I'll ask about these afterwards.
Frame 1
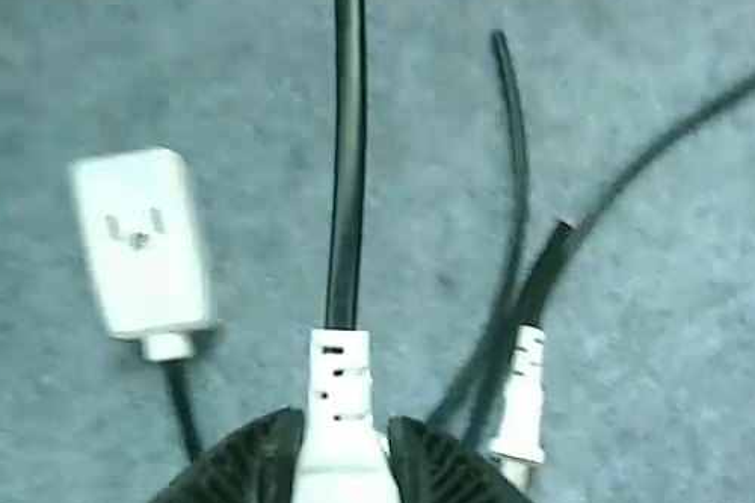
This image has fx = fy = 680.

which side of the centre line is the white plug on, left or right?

left

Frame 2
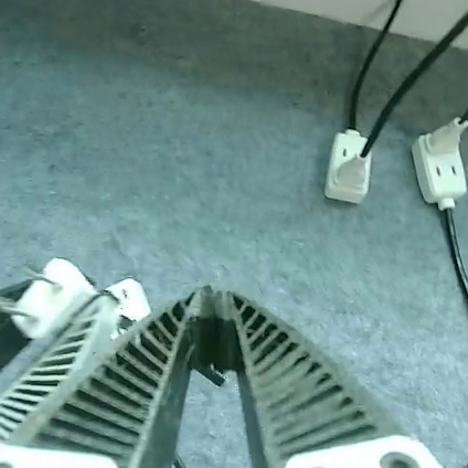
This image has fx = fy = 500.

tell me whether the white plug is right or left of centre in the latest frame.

right

